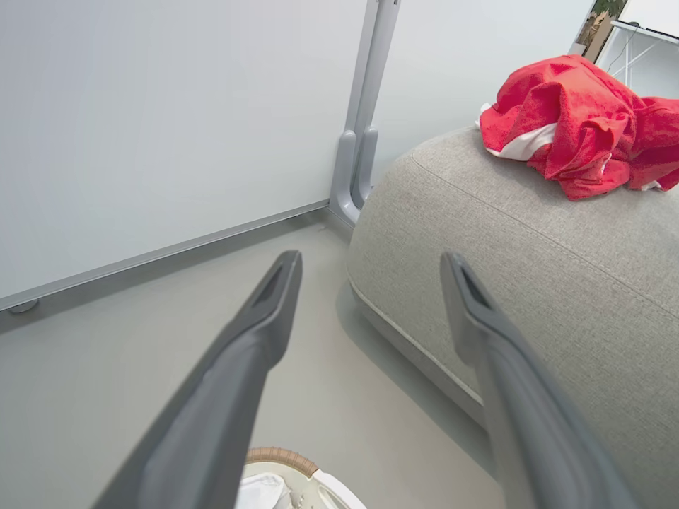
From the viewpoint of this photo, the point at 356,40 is 0.57 m away.
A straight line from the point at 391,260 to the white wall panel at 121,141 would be 0.37 m long.
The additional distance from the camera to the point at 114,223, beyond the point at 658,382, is 0.22 m.
